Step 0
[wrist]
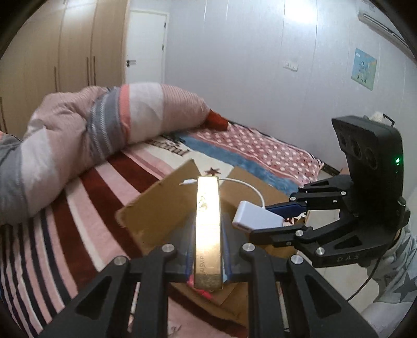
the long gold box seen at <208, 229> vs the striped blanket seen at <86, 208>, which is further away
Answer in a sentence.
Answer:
In terms of distance to the camera, between the long gold box seen at <208, 229> and the striped blanket seen at <86, 208> the larger belongs to the striped blanket.
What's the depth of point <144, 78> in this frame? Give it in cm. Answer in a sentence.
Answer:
The photo places point <144, 78> at a depth of 224.6cm.
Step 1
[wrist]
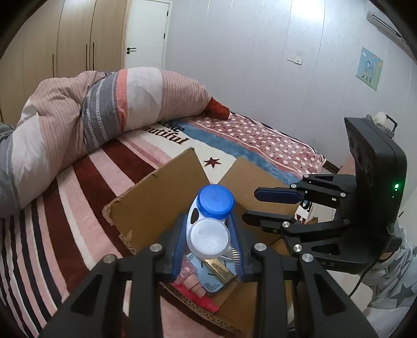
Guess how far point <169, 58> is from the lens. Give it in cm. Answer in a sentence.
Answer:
The estimated depth of point <169, 58> from the camera is 220.2cm.
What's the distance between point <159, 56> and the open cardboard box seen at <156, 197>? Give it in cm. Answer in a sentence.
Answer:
The direct distance between point <159, 56> and the open cardboard box seen at <156, 197> works out to 303.5cm.
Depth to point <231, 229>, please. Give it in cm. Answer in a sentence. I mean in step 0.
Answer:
The depth of point <231, 229> is 10.0cm.
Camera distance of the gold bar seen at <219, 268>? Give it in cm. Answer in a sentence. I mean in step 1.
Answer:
Relative to the camera, the gold bar seen at <219, 268> sits at a depth of 22.3cm.
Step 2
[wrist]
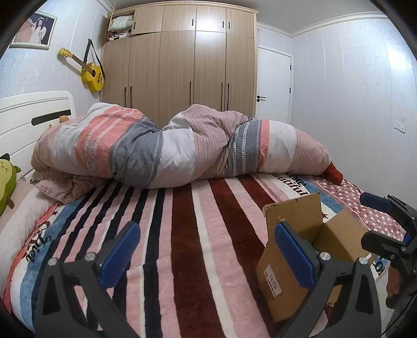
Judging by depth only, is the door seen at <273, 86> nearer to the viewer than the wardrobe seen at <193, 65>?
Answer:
Nope
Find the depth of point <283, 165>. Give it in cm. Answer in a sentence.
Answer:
From the viewpoint of this photo, point <283, 165> is 69.1cm away.
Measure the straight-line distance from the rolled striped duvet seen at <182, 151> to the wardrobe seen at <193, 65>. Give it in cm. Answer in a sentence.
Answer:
The Euclidean distance from the rolled striped duvet seen at <182, 151> to the wardrobe seen at <193, 65> measures 170.5cm.
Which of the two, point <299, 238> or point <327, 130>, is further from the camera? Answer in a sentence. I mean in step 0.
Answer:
Comparing how far point <299, 238> and point <327, 130> are from the camera, the farther is point <327, 130>.
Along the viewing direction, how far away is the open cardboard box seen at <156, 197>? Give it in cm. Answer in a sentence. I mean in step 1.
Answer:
The distance between the lens and the open cardboard box seen at <156, 197> is 18.5cm.
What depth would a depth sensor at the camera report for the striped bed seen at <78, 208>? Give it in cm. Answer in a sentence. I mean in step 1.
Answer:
The distance from the camera to the striped bed seen at <78, 208> is 30.3cm.
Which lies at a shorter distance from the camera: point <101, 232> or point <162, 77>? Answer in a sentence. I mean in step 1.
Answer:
Comparing point <101, 232> and point <162, 77>, the smaller distance from the camera belongs to point <101, 232>.
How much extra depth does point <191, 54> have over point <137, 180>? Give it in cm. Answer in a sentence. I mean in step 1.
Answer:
Along the optical axis, point <191, 54> is offset behind point <137, 180> by 152.5cm.
